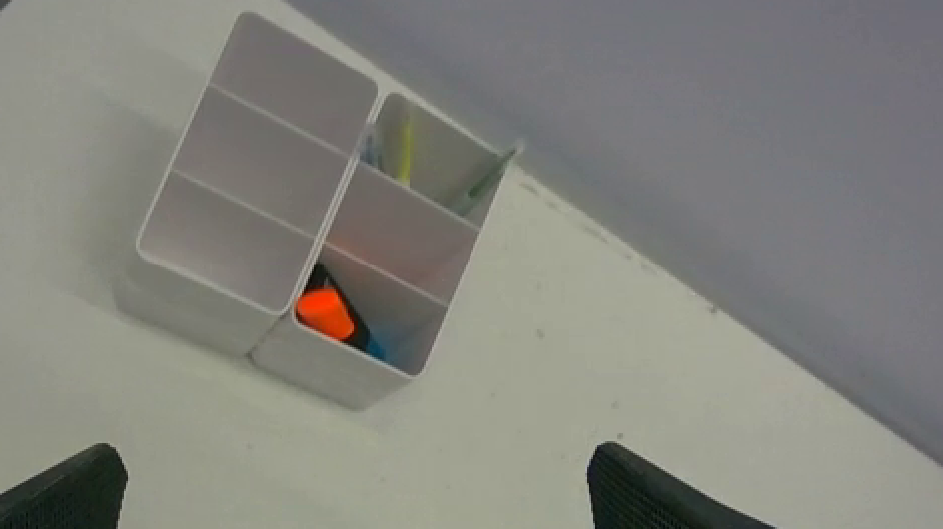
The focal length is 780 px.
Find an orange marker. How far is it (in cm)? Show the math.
Location: (322, 310)
Opposite edges: (305, 293), (349, 337)
Apparent size = √((349 − 305)² + (337 − 293)²) = 62 px
True size ≈ 3.7 cm
Depth = focal length × true size ÷ apparent size = 780 × 3.7 ÷ 62 = 46.5 cm
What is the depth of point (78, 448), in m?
0.45
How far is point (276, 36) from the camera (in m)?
0.46
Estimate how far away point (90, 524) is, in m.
0.13
